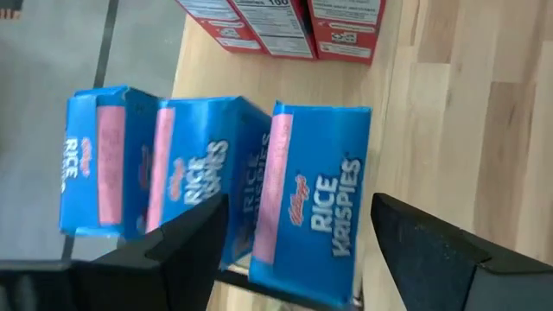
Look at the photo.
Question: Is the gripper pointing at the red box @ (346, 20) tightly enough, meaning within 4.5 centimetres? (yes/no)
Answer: no

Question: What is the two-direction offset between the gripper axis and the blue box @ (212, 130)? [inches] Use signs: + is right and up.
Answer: [-1.5, 1.1]

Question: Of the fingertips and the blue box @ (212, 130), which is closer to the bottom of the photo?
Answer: the fingertips

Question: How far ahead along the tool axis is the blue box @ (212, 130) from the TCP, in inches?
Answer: 0.6

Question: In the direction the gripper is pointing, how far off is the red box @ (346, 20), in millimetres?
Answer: 86

